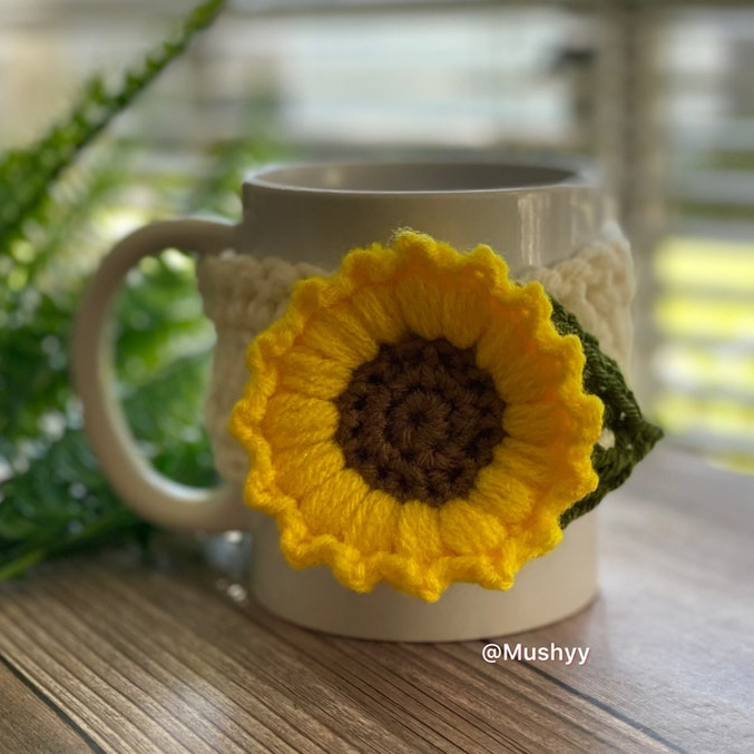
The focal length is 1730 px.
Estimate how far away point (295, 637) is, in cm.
37.1
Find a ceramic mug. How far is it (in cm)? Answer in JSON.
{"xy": [319, 243], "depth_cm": 35.7}
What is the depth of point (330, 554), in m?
0.334
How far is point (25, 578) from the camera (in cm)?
40.5
